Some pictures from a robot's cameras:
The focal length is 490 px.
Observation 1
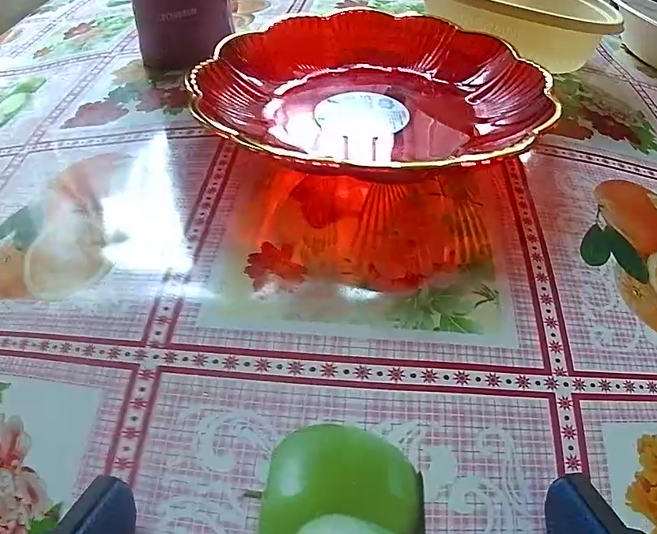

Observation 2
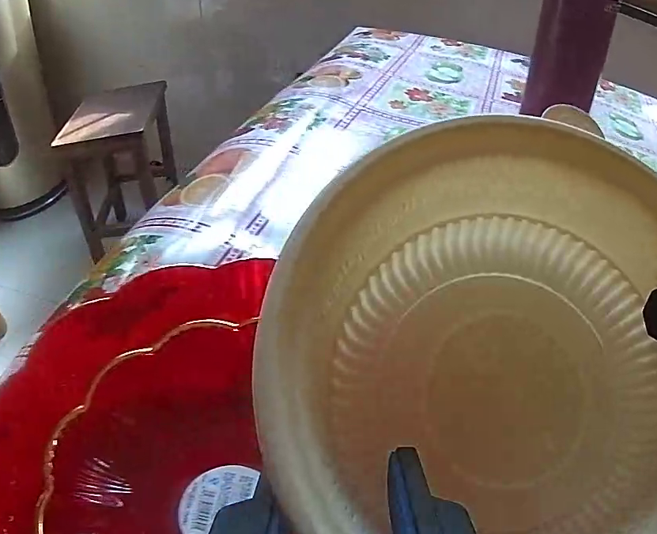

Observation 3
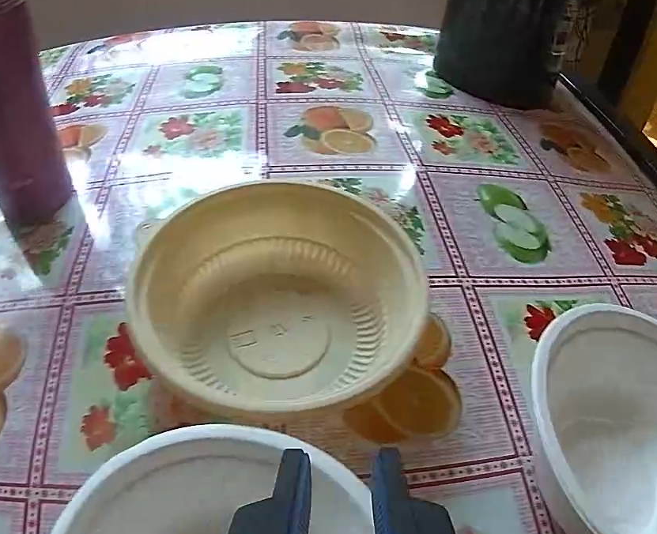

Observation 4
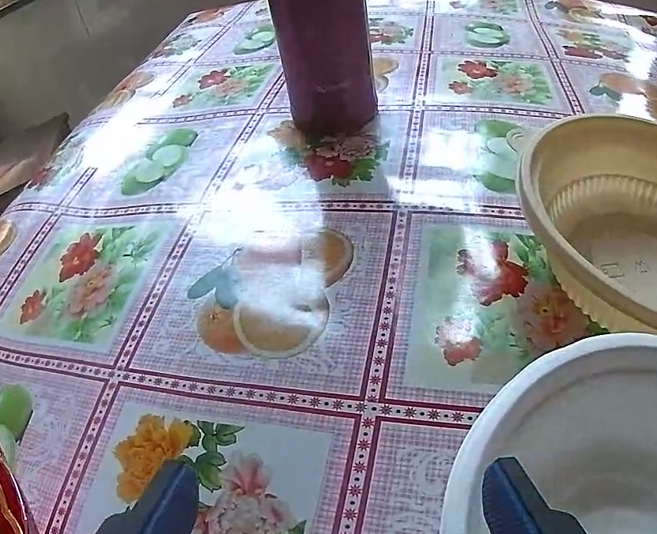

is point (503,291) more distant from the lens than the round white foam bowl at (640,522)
yes
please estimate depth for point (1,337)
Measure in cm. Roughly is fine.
roughly 25 cm
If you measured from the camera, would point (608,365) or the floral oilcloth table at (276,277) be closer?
point (608,365)
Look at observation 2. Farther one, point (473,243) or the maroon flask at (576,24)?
the maroon flask at (576,24)
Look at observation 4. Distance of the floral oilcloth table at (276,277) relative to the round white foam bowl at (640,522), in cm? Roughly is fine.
roughly 20 cm
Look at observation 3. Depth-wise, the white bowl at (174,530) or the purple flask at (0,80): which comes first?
the white bowl
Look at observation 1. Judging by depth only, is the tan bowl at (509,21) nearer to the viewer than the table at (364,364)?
no
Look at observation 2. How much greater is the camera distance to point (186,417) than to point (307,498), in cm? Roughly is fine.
roughly 11 cm
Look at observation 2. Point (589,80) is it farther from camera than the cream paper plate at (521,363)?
yes
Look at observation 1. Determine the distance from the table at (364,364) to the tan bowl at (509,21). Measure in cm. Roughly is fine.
roughly 22 cm
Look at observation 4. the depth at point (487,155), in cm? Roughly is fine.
roughly 29 cm
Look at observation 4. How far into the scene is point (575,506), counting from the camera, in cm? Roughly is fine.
roughly 14 cm
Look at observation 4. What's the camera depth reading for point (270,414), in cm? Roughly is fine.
roughly 19 cm
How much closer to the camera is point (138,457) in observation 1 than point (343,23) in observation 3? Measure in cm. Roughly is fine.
50 cm
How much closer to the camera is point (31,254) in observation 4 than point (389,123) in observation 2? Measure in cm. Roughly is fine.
16 cm
